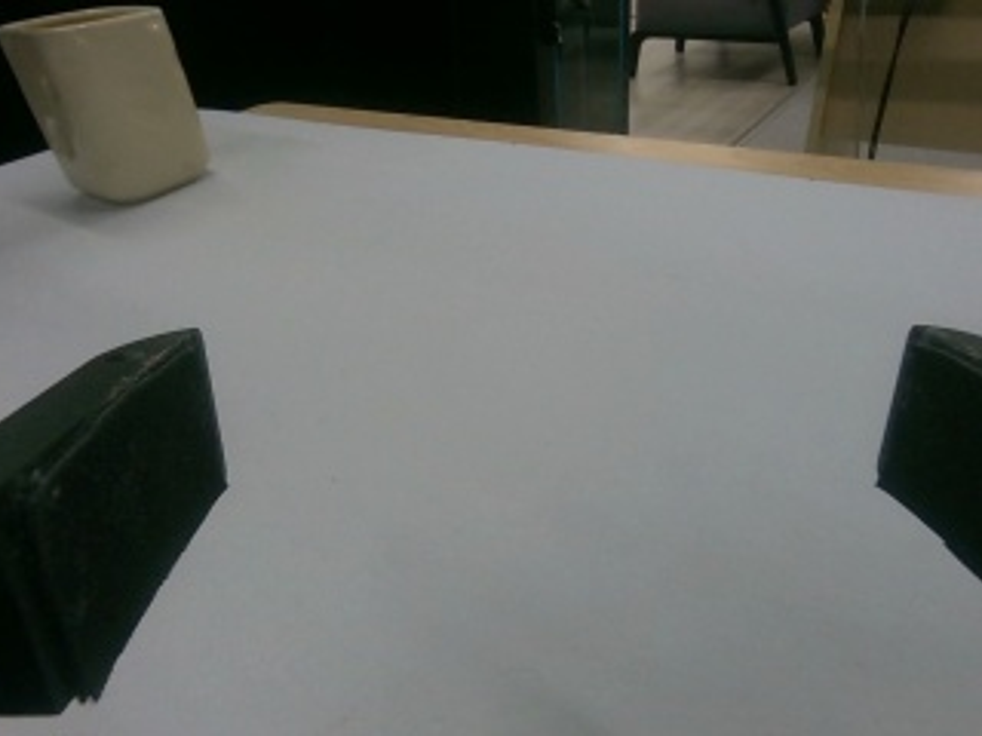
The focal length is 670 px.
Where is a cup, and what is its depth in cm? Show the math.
Location: (93, 56)
Endpoints: (38, 124), (183, 73)
Apparent size = √((183 − 38)² + (124 − 73)²) = 154 px
Actual size ≈ 9.6 cm
Depth = focal length × actual size / apparent size = 670 × 9.6 / 154 = 41.8 cm
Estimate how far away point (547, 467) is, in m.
0.21
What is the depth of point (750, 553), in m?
0.18
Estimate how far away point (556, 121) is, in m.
1.75
